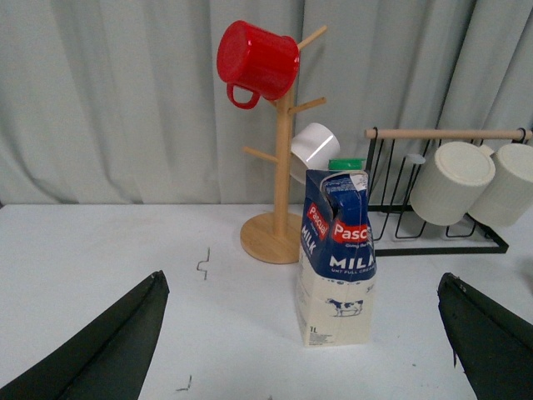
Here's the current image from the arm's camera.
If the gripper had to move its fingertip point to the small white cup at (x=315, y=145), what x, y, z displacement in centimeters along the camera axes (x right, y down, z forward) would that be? (5.9, -10.5, 36.4)
